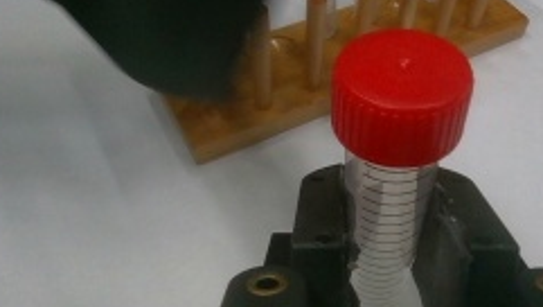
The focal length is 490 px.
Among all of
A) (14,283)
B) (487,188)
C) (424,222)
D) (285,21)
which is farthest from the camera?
(285,21)

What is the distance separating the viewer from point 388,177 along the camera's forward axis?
0.249 feet

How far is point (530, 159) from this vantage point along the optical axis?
0.852 feet

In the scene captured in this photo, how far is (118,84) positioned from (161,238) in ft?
0.372

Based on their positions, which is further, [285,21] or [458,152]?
[285,21]

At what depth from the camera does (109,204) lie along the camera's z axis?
0.830 feet

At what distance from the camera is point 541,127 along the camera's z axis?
274 millimetres

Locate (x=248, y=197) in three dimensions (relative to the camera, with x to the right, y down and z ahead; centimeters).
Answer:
(-1.1, 2.3, 25.2)

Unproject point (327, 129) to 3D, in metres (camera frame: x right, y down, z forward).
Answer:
(0.033, -0.013, 0.279)

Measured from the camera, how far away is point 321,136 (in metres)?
0.276

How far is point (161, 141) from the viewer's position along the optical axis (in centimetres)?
27.9

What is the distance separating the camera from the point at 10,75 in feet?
1.040

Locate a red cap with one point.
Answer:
(402, 91)

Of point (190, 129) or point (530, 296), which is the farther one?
point (190, 129)

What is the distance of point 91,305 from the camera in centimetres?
21.9

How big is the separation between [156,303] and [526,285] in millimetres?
181

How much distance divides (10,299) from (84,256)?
0.109 ft

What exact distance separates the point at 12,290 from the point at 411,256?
0.197 m
